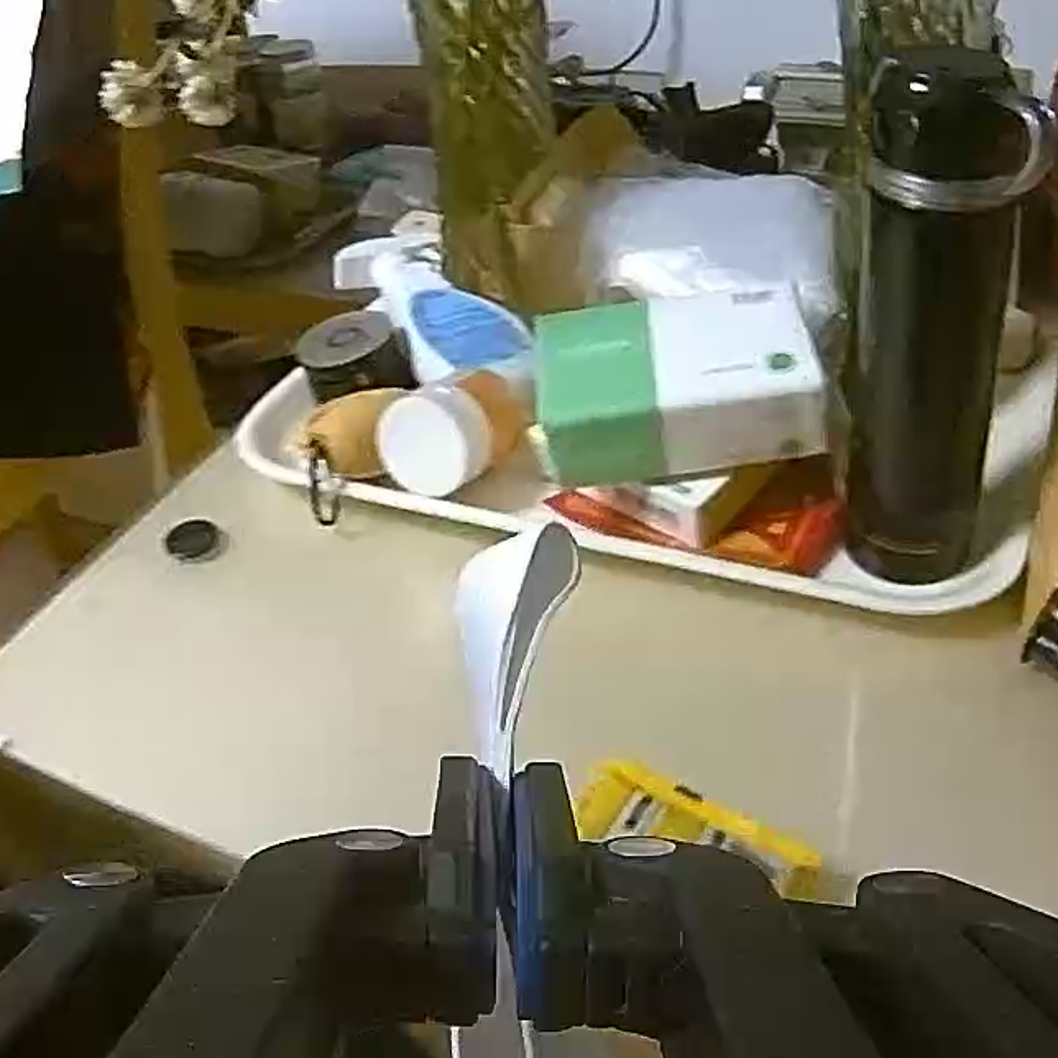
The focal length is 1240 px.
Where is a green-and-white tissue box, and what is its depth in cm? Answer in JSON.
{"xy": [680, 390], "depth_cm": 54.3}
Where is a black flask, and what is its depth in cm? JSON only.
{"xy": [935, 324], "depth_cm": 47.1}
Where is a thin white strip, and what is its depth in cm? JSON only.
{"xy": [508, 611], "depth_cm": 15.1}
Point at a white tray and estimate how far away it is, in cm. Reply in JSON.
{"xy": [996, 554], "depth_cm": 53.9}
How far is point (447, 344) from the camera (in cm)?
68.0
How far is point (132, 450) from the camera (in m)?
0.942
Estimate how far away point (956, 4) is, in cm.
51.2
